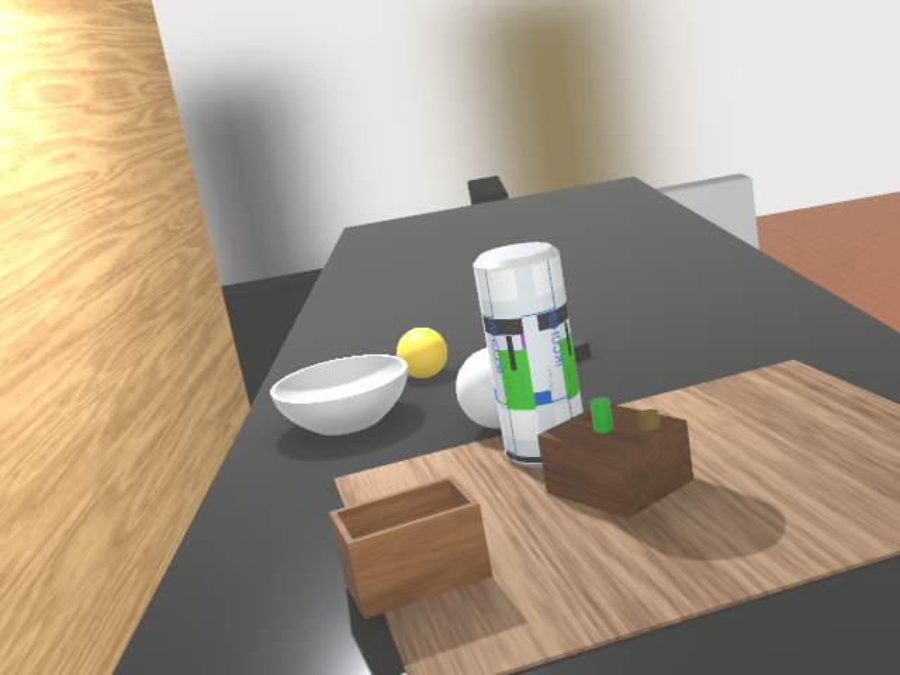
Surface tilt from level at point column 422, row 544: 90°
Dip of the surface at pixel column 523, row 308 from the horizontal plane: 90°
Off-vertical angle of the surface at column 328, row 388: 38°
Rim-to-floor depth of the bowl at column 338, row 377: 1.3 inches
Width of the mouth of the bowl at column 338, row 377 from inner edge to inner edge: 4.0 inches
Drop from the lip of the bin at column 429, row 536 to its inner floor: 1.5 inches
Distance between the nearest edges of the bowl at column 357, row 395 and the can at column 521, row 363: 4.5 inches
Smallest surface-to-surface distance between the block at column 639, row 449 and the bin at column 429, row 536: 2.7 inches
